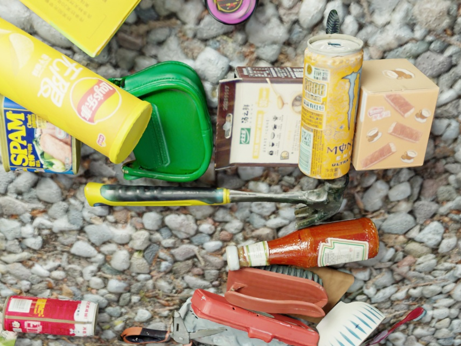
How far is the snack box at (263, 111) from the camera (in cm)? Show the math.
Opposite edges: (258, 66), (258, 165)
Real span across the line of sight ≈ 11.6 cm
Span in pixels = 165 − 66 = 99 px
Focal length ≈ 500 px
Depth = focal length × real span ÷ span in pixels = 500 × 11.6 ÷ 99 = 58.6 cm
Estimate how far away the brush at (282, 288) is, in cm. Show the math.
Opposite edges: (226, 284), (326, 294)
Real span across the line of sight ≈ 14.4 cm
Span in pixels = √((326 − 226)² + (294 − 284)²) = 100 px
Depth = focal length × real span ÷ span in pixels = 500 × 14.4 ÷ 100 = 72.0 cm
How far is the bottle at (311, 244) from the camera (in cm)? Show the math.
Opposite edges: (226, 260), (378, 236)
Real span across the line of sight ≈ 21.3 cm
Span in pixels = √((378 − 226)² + (260 − 236)²) = 154 px
Depth = focal length × real span ÷ span in pixels = 500 × 21.3 ÷ 154 = 69.2 cm
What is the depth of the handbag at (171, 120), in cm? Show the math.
Opposite edges: (168, 60), (168, 181)
Real span across the line of sight ≈ 14.0 cm
Span in pixels = 181 − 60 = 121 px
Depth = focal length × real span ÷ span in pixels = 500 × 14.0 ÷ 121 = 57.9 cm
